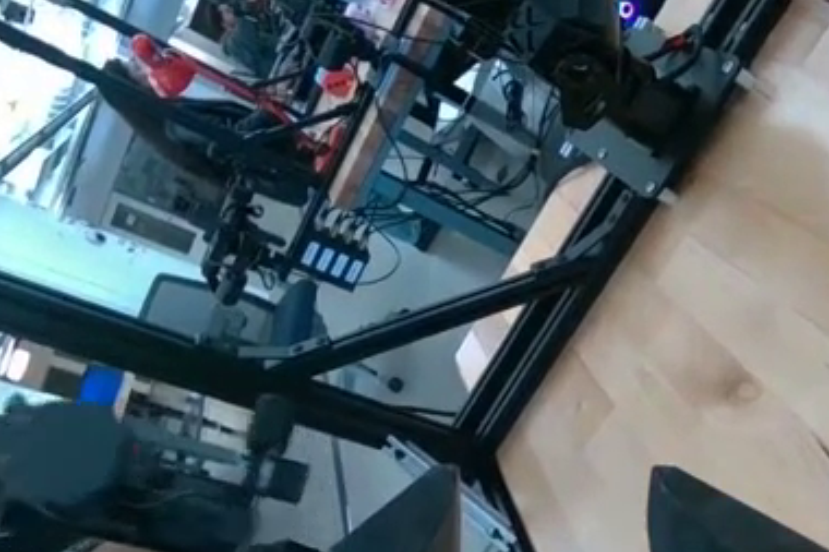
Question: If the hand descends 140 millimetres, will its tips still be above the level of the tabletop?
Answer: yes

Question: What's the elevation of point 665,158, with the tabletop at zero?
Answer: Its height is 23 millimetres.

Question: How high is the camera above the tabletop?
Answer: It's 349 millimetres up.

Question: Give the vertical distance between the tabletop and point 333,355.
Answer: Its height is 190 millimetres.

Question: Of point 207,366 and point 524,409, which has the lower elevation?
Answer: It's point 524,409.

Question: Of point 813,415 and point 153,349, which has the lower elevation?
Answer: It's point 813,415.

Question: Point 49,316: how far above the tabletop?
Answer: It's 396 millimetres up.

